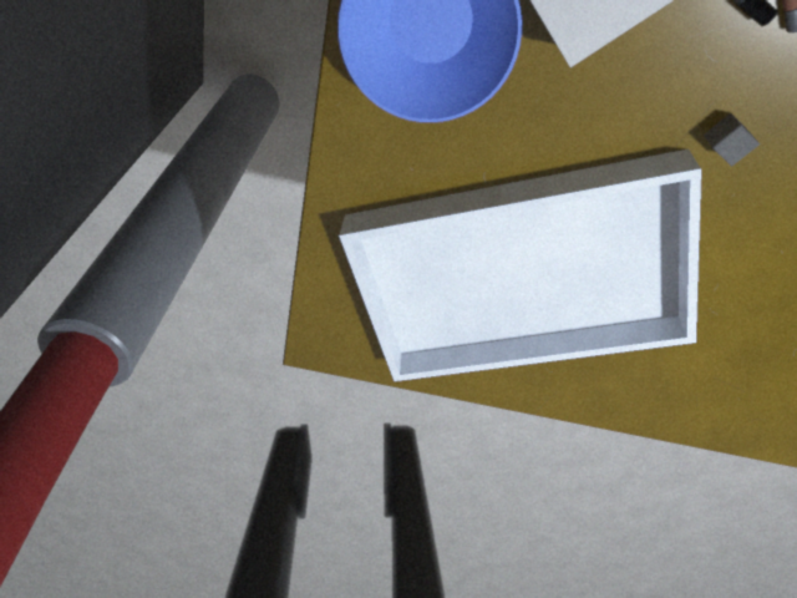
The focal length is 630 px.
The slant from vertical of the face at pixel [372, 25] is 45°.
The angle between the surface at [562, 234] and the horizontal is 0°.
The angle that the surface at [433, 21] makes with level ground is 0°.
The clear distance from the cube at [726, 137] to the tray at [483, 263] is 1.3 cm.
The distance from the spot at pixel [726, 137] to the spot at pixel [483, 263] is 19.4 cm.
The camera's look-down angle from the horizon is 51°.
